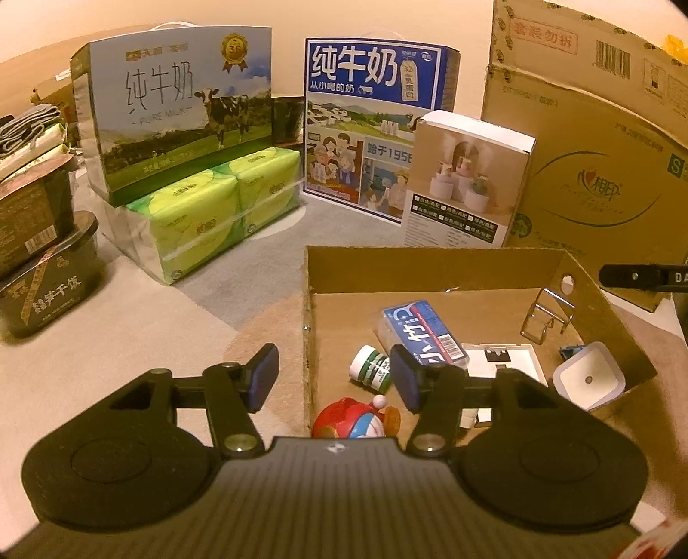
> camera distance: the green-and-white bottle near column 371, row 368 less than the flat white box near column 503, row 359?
Yes
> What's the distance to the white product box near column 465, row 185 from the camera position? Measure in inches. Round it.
13 inches
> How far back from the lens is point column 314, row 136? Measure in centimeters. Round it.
50 centimeters
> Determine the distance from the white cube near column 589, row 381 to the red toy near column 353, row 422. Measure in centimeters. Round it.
22 centimeters
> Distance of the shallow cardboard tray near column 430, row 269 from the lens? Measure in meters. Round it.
0.34 meters
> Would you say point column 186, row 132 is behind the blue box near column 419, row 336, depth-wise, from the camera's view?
Yes
